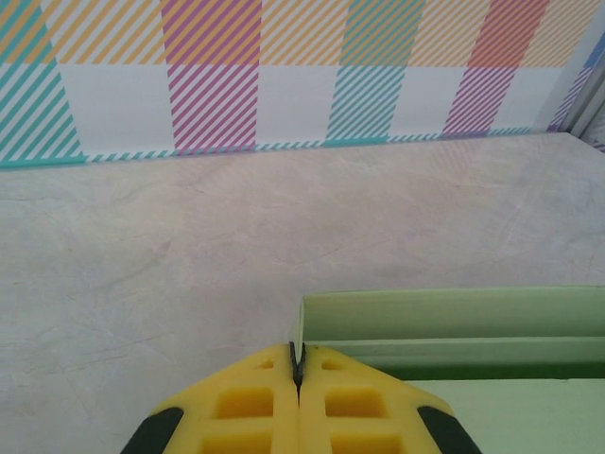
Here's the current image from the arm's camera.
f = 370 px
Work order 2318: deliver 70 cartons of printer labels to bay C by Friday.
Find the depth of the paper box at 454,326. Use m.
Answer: 0.118 m.
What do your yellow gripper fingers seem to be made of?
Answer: Plastic
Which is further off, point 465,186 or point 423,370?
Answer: Point 465,186.
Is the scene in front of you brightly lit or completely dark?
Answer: Brightly lit
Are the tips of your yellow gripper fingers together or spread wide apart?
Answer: Together
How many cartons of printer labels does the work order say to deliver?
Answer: 70 cartons
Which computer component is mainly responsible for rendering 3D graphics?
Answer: The graphics card (GPU)
